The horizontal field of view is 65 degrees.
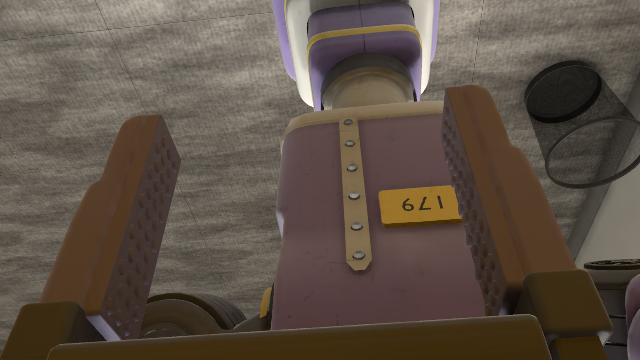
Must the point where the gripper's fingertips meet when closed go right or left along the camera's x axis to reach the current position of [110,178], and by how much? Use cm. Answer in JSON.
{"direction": "left", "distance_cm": 4.2}

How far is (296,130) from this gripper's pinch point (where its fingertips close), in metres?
0.377

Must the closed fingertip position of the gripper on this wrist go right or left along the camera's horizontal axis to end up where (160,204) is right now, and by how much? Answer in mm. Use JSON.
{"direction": "left", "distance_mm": 34}

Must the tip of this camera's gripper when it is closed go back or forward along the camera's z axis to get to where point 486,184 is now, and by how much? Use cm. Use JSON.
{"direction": "back", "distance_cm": 3.1}

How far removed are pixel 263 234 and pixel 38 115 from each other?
900 millimetres

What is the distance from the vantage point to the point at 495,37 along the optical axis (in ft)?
4.612

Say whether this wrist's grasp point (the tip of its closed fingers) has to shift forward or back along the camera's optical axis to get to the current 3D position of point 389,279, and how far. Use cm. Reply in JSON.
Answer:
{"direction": "forward", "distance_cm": 19.9}

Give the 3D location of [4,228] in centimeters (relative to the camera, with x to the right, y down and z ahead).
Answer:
(-123.4, 19.0, 198.4)

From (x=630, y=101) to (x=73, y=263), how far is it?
1788mm

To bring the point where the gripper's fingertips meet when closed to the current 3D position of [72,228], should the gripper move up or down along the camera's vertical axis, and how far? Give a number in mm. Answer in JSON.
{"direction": "down", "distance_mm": 24}

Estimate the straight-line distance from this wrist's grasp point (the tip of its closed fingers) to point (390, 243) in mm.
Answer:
246

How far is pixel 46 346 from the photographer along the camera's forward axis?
81 mm

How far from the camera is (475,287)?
32.0 centimetres

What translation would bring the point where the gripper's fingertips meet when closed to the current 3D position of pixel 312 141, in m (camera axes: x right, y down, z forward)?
(-0.003, -0.023, 0.352)

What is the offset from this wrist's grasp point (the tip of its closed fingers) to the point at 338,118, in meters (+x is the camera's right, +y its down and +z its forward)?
(0.022, -0.047, 0.373)

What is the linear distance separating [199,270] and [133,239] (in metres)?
2.208

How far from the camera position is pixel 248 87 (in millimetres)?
1514

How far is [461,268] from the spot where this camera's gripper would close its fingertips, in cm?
23.7

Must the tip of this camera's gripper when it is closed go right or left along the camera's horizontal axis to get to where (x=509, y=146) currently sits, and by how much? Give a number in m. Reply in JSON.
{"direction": "right", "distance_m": 0.043}

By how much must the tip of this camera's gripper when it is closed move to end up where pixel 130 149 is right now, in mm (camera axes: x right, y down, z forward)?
(-40, 7, -14)
